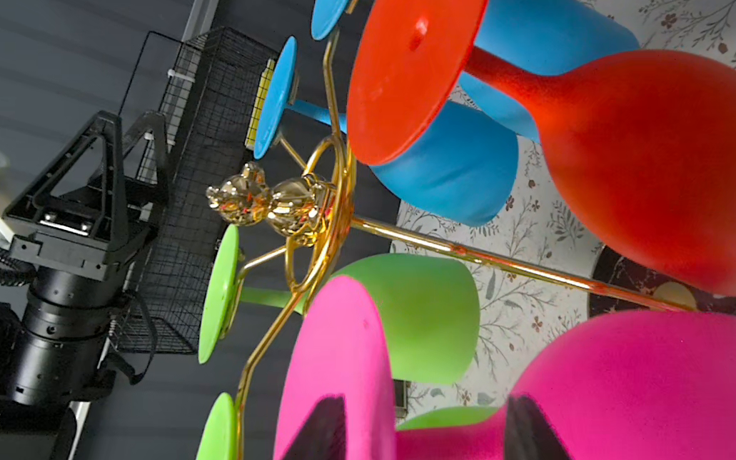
Relative to the camera, the spot at <51, 35> sits at a depth of 26.1 inches.
The distance between the lens and the spot at <675, 65> is 5.8 inches.
Comparing how far the spot at <612, 231> and the spot at <111, 371> are from the camera, the nearer is the spot at <612, 231>.
